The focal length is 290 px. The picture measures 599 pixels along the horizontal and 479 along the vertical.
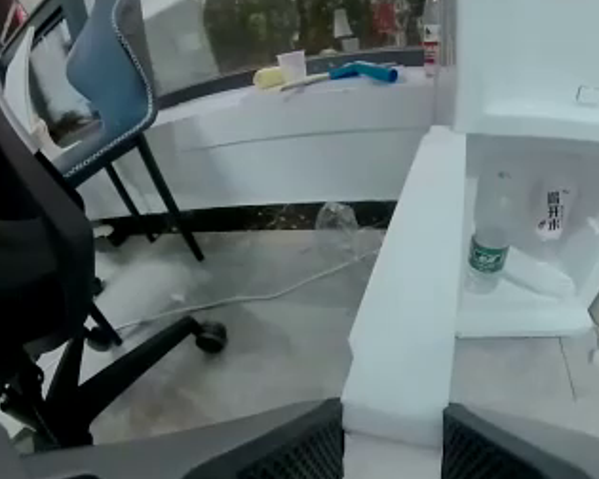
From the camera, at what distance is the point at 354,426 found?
0.09 m

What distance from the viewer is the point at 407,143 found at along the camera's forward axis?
0.61 m

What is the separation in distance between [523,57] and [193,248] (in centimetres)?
88.6

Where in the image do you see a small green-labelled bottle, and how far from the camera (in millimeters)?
(491, 253), 371 millimeters

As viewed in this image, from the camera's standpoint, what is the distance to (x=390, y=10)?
0.79 m

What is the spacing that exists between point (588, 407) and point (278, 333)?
2.036ft

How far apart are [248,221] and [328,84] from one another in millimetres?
480

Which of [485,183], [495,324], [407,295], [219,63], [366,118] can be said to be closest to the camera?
[407,295]

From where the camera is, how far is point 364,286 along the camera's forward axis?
25.27 inches

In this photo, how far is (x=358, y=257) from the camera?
707mm

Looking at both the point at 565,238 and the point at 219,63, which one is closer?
the point at 565,238

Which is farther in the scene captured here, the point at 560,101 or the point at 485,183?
the point at 485,183

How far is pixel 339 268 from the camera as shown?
70.8 cm

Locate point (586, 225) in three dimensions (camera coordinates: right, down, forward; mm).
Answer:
(449, -37, 311)

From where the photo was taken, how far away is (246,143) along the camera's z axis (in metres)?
0.77

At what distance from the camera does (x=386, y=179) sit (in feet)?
2.26

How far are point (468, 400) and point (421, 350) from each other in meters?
0.41

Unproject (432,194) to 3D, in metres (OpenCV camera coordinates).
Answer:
(0.073, -0.027, 0.150)
